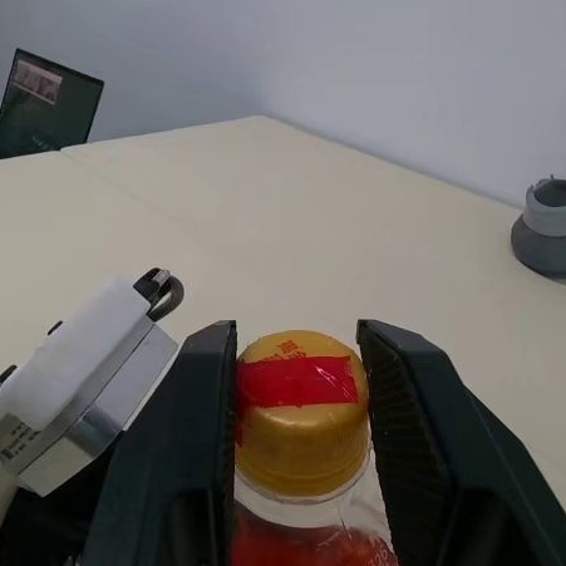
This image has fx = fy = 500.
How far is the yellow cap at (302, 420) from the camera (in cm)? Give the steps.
Physical span: about 3.0 cm
Edge pixels: (302, 331), (302, 496)
Apparent span = 496 - 331 = 165 px
Distance = focal length * physical span / apparent span = 500 * 3.0 / 165 = 9.1 cm
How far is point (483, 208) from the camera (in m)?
0.595
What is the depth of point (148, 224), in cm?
50.5
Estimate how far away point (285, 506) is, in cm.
9.2
